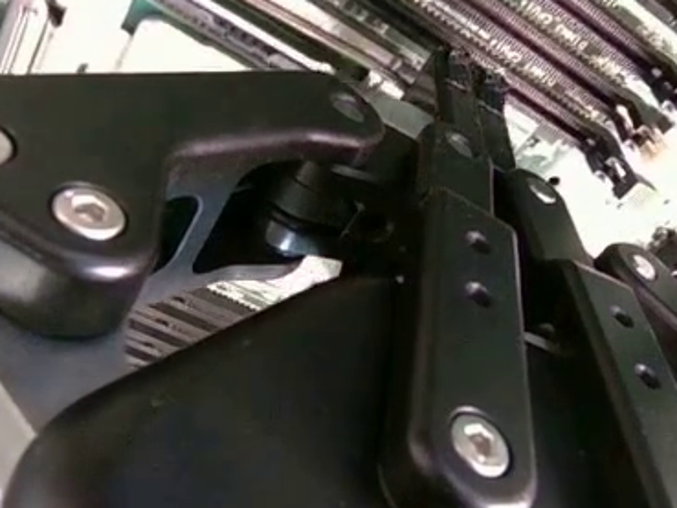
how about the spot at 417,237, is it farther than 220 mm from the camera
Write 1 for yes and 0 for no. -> 0
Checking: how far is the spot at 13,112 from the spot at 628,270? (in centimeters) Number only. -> 9.5
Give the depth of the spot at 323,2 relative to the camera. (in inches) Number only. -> 5.8
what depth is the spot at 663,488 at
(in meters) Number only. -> 0.073
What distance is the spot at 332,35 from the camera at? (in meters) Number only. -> 0.152
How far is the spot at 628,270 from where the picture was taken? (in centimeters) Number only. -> 12.1
